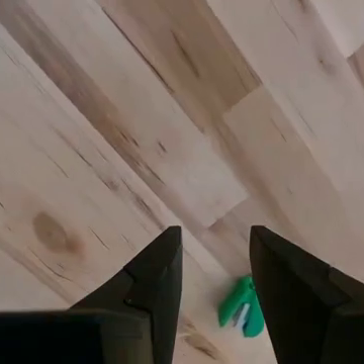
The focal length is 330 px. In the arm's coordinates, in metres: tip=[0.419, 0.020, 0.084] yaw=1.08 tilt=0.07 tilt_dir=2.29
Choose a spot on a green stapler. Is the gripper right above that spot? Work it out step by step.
Green stapler: at (241, 305)
Spot straight below the gripper: (201, 171)
Error right in the picture ~ 0.026 m
Error up in the picture ~ -0.087 m
Picture right, in the arm's axes = (cos(yaw), sin(yaw)) = (cos(1.08), sin(1.08)) = (0.471, 0.882)
Picture up, in the arm's axes = (-sin(yaw), cos(yaw)) = (-0.882, 0.471)
Move = error right * picture right + error up * picture up = 0.026 * (0.471, 0.882) + (-0.087) * (-0.882, 0.471) = (0.089, -0.018) m
New position = tip + move = (0.419, 0.020) + (0.089, -0.018) = (0.508, 0.002) m
Length of the move = sqrt(0.089**2 + (-0.018)**2) = 0.091 m
Lined up (within 0.02 m)? 0.091 >= 0.02, so no
